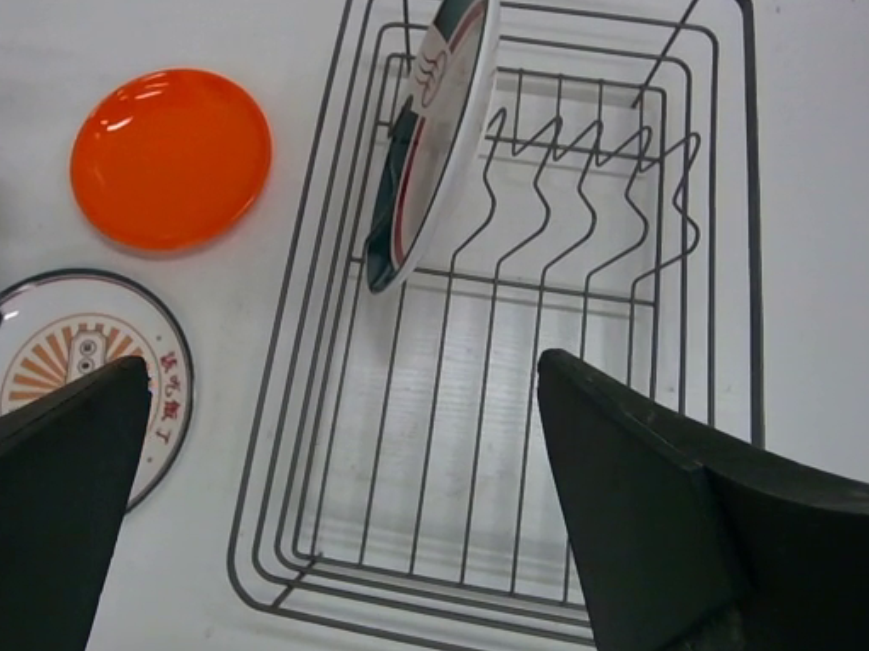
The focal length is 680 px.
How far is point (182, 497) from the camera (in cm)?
43.2
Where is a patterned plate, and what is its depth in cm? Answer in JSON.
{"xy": [73, 322], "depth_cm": 47.2}
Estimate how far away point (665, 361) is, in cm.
44.9
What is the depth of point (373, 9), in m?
0.553
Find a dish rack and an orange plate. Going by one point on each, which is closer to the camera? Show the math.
Dish rack: pixel (398, 517), depth ≈ 42.4 cm
Orange plate: pixel (170, 157), depth ≈ 50.7 cm
Compare the depths: 42.4 < 50.7
Closer: dish rack
